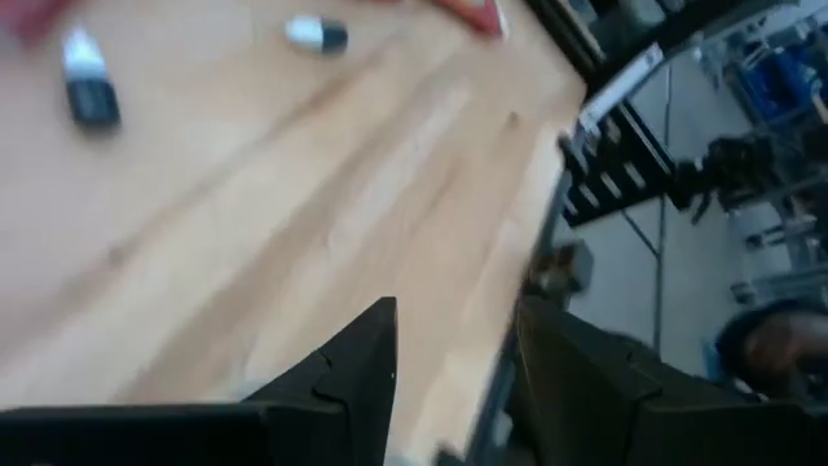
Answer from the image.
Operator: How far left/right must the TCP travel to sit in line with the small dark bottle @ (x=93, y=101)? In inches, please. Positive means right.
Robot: -6.3
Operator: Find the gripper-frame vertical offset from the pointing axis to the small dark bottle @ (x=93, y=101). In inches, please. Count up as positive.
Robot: 1.9
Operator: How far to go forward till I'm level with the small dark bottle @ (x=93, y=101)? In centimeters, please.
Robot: 10.3
